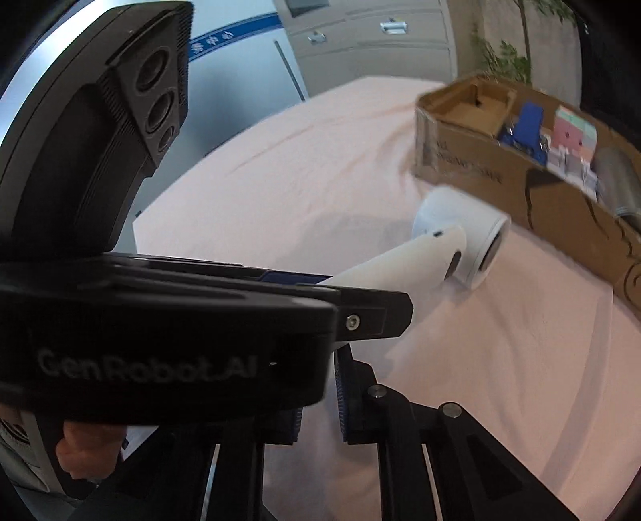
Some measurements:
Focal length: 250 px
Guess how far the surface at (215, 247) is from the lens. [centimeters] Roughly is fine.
Roughly 26 cm from the viewpoint.
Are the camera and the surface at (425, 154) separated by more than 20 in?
No
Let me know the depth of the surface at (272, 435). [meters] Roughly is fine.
Roughly 0.07 m.
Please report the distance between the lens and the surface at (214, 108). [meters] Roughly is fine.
Somewhere near 1.24 m.
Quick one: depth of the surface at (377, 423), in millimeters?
Around 71 mm.
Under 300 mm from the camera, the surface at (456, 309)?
Yes
